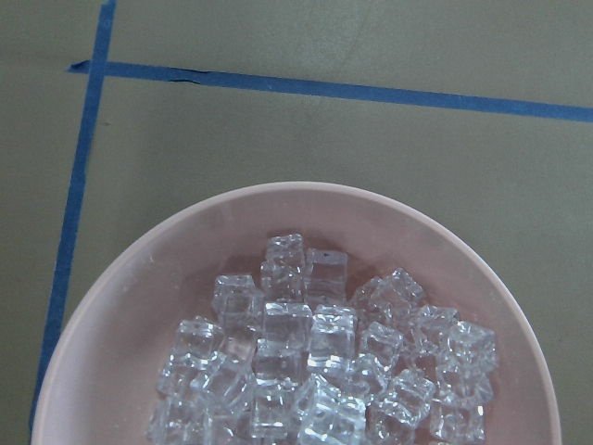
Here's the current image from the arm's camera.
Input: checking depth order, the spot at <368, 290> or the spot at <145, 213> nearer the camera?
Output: The spot at <368, 290>.
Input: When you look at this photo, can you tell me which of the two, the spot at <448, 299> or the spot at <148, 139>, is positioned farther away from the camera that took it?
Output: The spot at <148, 139>.
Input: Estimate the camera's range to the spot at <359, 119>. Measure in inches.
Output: 11.2 inches.
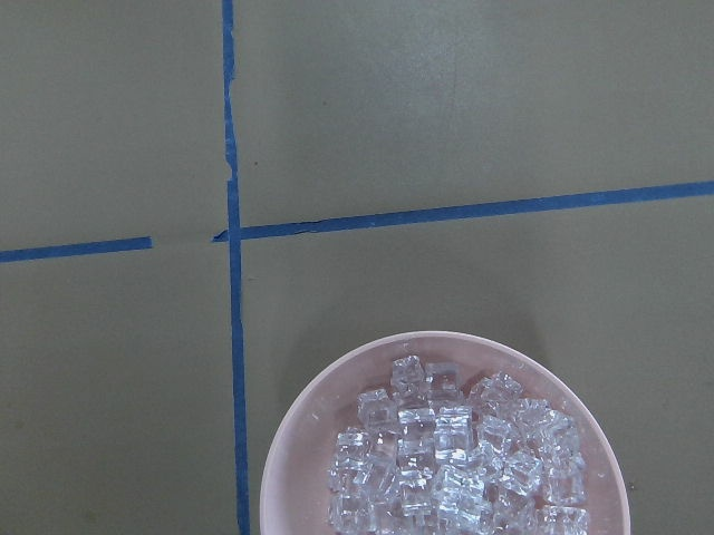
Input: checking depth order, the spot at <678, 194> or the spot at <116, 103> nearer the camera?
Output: The spot at <678, 194>.
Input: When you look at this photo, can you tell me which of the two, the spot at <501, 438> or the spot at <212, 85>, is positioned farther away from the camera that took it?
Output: The spot at <212, 85>.
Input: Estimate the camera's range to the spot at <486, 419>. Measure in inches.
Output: 13.4 inches.
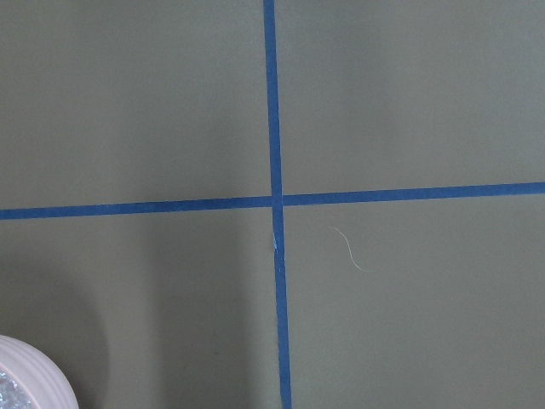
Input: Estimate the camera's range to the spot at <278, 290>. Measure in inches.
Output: 14.4 inches.
